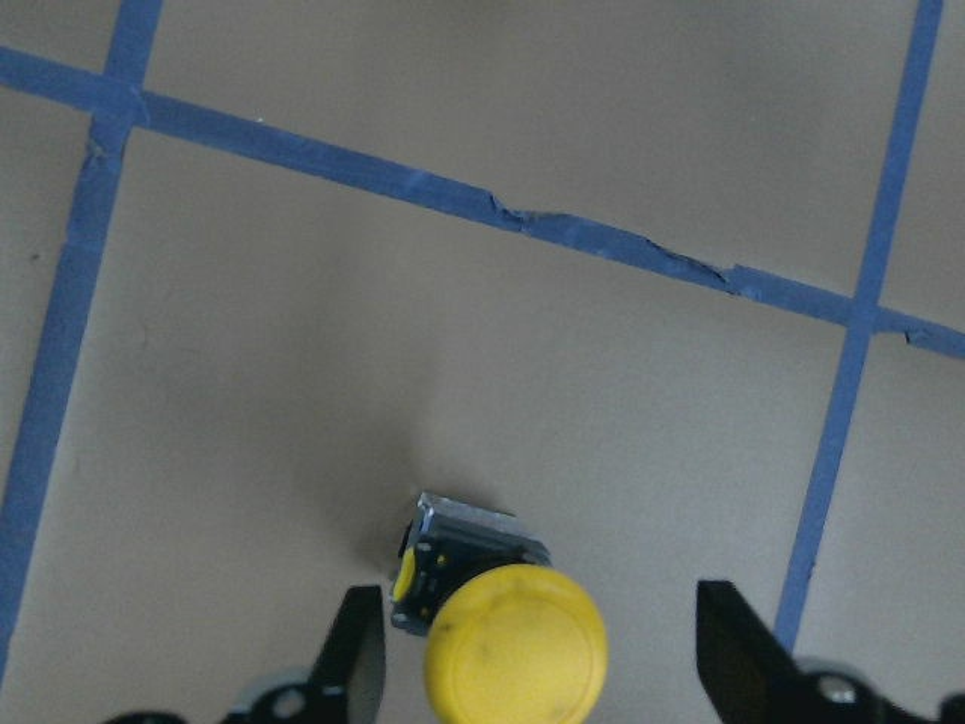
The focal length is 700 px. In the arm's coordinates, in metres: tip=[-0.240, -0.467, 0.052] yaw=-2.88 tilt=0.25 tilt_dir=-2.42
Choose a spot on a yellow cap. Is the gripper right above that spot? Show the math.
Yellow cap: pixel (517, 640)
Where the gripper would land: (537, 614)
Error right in the image ≈ -0.011 m
Error up in the image ≈ 0.003 m
Image right, in the arm's axes = (cos(yaw), sin(yaw)) = (cos(-2.88), sin(-2.88)) = (-0.966, -0.259)
Image up, in the arm's axes = (-sin(yaw), cos(yaw)) = (0.259, -0.966)
Move = error right × image right + error up × image up = -0.011 × (-0.966, -0.259) + 0.003 × (0.259, -0.966) = (0.011, 0.000) m
Target = tip + move = (-0.240, -0.467) + (0.011, 0.000) = (-0.229, -0.467) m
Length of the move = √(0.011² + 0.000²) = 0.011 m
Lined up (within 0.02 m)? 0.011 < 0.02, so yes
